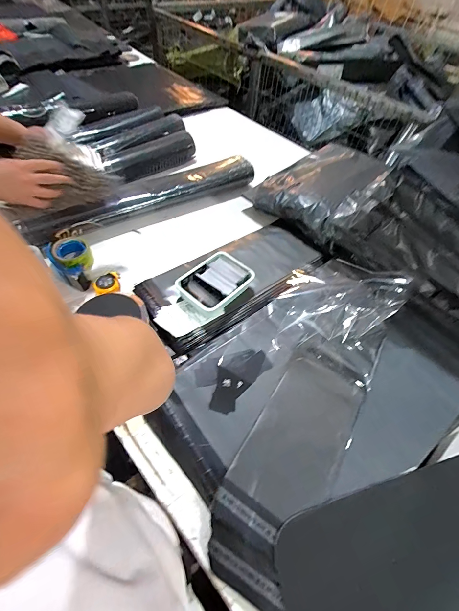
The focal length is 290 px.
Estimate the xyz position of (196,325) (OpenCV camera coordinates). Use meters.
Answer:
(-0.075, 0.046, 0.666)

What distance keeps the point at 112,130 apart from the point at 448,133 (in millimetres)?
1042

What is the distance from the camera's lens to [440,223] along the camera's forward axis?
582 millimetres

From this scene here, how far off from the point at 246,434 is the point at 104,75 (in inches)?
68.45

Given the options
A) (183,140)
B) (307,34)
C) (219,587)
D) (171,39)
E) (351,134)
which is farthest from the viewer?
(171,39)

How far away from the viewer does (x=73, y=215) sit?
79.8cm

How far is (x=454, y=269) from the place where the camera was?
611 mm

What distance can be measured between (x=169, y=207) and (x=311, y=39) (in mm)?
1681

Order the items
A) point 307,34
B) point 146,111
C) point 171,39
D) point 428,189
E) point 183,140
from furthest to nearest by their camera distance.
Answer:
point 171,39 > point 307,34 > point 146,111 > point 183,140 > point 428,189

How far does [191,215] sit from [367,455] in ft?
2.568

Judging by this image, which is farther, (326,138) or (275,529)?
(326,138)

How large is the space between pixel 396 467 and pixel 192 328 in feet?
1.520

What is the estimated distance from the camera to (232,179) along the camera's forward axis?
99.3cm

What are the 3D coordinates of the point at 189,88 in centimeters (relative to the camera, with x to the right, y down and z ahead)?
(-20.2, -108.7, 146.6)

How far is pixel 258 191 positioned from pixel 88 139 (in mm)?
658

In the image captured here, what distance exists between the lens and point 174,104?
1327mm

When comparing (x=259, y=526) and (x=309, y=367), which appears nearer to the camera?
(x=259, y=526)

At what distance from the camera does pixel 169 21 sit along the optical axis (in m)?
1.884

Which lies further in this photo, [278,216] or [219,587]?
[278,216]

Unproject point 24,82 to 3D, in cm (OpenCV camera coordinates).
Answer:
(-84.6, -91.9, 120.6)

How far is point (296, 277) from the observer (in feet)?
2.205

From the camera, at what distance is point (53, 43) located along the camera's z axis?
1531 mm

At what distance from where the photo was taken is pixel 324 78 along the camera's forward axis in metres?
1.426
